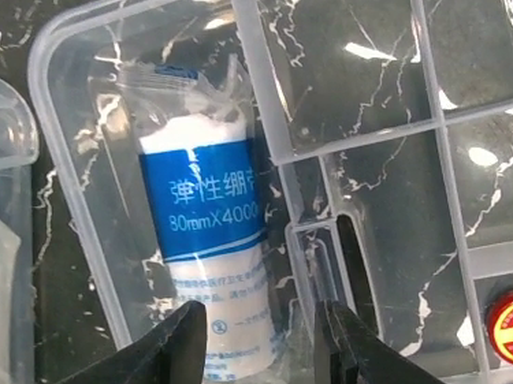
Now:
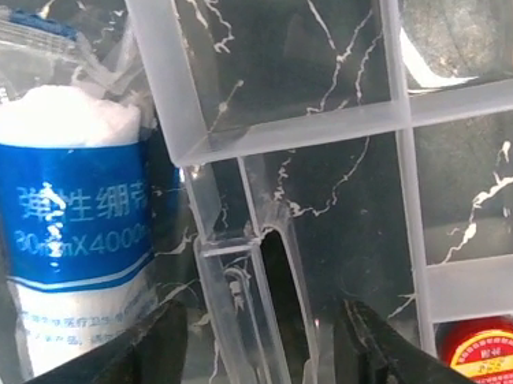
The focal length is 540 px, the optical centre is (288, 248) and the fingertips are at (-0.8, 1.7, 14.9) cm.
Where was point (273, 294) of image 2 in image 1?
[346, 260]
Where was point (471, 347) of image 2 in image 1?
[512, 313]
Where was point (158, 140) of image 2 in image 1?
[260, 140]
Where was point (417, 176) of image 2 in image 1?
[452, 163]
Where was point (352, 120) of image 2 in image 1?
[400, 121]
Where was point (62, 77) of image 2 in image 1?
[191, 107]
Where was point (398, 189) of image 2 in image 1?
[439, 173]
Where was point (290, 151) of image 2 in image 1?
[355, 149]
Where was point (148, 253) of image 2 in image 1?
[263, 224]
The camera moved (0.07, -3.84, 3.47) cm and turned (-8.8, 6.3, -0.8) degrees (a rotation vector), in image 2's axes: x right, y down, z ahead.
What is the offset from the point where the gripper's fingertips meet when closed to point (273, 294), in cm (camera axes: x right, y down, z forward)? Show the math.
Match in image 1: (346, 260)
Lens distortion: small
Without the rotation = (346, 260) rotated by (8.8, -6.3, 0.8) degrees = (287, 177)
Shift in y = 177 - 294 = -117 px
Pixels from centre = 177 - 248 = -71 px
Depth = (focal length · move down - pixels from centre · move ahead) / shift = (540 · (-3.84) - (-71) · 3.47) / (-117) = (-2073.6 - (-246.37)) / (-117) = -1827.23 / (-117) = 15.6 cm
Right of the camera = (x - centre x) · depth / focal length = (273 - 288) · 15.6 / 540 = -0.4 cm
Down from the camera = (y - centre y) · depth / focal length = (294 - 248) · 15.6 / 540 = 1.3 cm
Offset = (right, down, depth) - fingertips = (-0.4, 1.3, 15.6) - (-0.8, 1.7, 14.9) = (0.4, -0.4, 0.7) cm
Between the fingers? maybe
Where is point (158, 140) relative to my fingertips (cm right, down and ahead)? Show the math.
Match in image 1: (260, 140)
Lens distortion: small
Without the rotation = (260, 140) rotated by (8.8, -6.3, 0.8) degrees = (199, 47)
Shift in y = 47 - 140 = -93 px
Pixels from centre = 47 - 248 = -201 px
Depth = (focal length · move down - pixels from centre · move ahead) / shift = (540 · (-3.84) - (-201) · 3.47) / (-93) = (-2073.6 - (-697.47)) / (-93) = -1376.13 / (-93) = 14.8 cm
Right of the camera = (x - centre x) · depth / focal length = (158 - 288) · 14.8 / 540 = -3.6 cm
Down from the camera = (y - centre y) · depth / focal length = (140 - 248) · 14.8 / 540 = -3.0 cm
Offset = (right, down, depth) - fingertips = (-3.6, -3.0, 14.8) - (-0.8, 1.7, 14.9) = (-2.8, -4.7, -0.1) cm
Between the fingers? no
